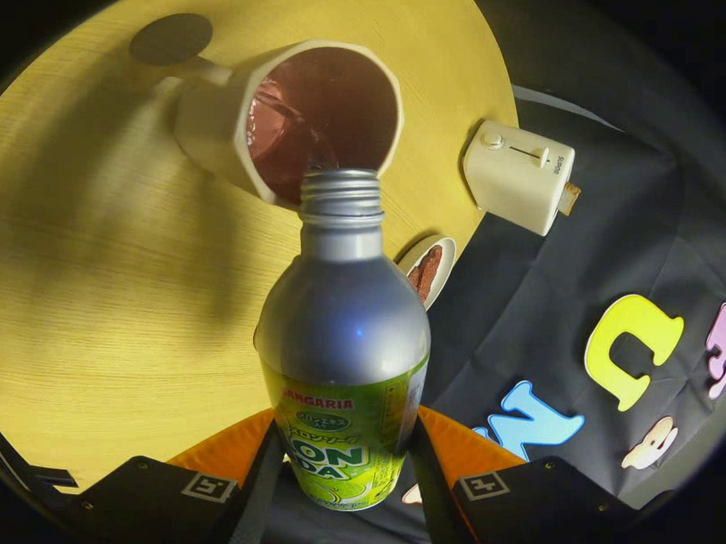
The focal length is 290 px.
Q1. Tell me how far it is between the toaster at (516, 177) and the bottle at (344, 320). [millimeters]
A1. about 433 millimeters

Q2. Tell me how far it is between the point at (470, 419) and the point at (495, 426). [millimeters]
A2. about 79 millimeters

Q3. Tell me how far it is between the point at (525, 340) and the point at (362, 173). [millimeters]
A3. about 734 millimeters

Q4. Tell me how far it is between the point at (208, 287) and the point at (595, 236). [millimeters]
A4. about 857 millimeters

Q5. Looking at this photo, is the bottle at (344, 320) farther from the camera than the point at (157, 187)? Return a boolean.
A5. false

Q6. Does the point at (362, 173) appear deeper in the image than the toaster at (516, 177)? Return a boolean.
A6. false

